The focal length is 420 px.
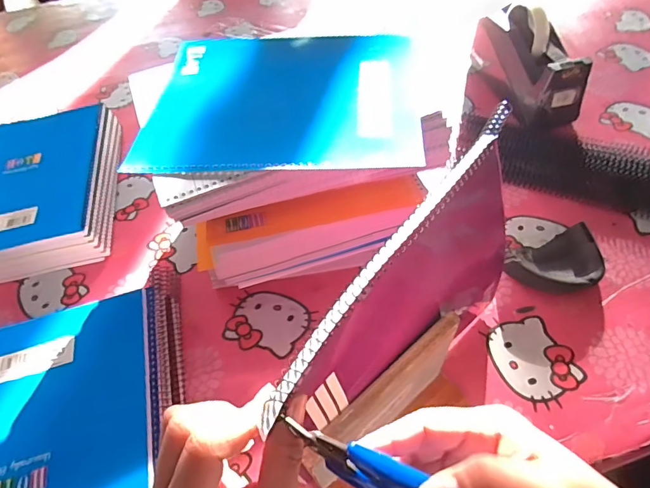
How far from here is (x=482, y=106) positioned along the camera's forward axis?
62.3 centimetres

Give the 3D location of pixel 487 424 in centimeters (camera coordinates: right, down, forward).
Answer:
(7.9, 8.8, 20.2)

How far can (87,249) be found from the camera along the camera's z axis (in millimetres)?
498

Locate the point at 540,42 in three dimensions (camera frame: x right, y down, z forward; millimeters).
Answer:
(290, -272, 561)

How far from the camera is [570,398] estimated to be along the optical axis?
1.252 feet

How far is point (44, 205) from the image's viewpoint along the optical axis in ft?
1.648

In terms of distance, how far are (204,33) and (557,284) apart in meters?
0.796

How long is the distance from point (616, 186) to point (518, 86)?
0.187 m

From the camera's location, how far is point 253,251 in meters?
0.392

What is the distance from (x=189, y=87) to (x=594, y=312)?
18.38 inches

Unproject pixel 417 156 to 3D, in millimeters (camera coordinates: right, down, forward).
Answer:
(72, -68, 324)

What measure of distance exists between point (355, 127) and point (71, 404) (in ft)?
1.119

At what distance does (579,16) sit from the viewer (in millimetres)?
761

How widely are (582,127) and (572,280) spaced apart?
0.274m

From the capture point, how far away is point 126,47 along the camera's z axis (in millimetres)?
835

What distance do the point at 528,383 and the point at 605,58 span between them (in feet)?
1.897

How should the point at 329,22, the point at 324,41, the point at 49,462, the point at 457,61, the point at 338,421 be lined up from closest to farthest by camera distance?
the point at 338,421 → the point at 49,462 → the point at 324,41 → the point at 457,61 → the point at 329,22

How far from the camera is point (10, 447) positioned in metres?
0.338

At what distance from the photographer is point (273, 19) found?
854mm

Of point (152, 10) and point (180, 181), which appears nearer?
point (180, 181)

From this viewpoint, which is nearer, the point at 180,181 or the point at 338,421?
the point at 338,421

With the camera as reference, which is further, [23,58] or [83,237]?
[23,58]

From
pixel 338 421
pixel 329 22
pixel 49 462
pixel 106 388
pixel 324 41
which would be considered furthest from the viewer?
pixel 329 22
